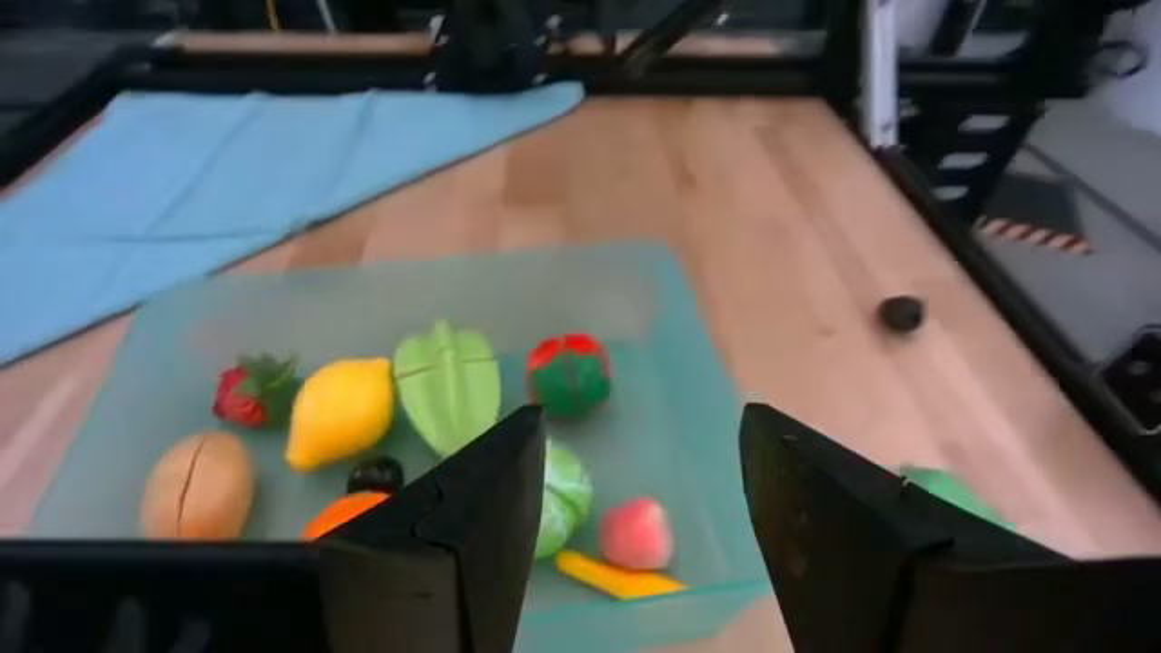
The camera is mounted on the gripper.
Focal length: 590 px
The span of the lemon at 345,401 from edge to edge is 4.3 cm.
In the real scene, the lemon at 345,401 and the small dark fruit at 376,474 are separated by 3.7 cm, point to point.
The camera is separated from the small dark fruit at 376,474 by 25.7 cm.
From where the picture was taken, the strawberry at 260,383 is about 28.3 cm away.
